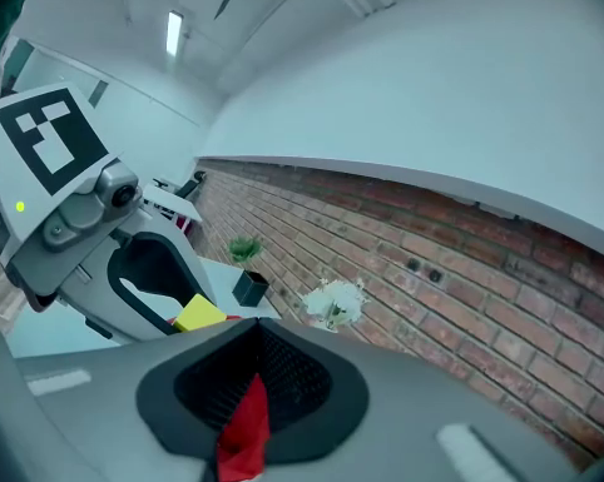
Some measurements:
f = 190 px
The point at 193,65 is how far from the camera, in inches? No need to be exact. 100 inches
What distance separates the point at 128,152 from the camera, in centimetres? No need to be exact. 252 centimetres
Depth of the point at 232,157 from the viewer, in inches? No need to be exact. 63 inches
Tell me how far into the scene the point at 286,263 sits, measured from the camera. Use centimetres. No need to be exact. 90 centimetres
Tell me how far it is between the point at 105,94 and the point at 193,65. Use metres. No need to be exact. 1.95 metres
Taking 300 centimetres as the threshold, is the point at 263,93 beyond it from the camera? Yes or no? No
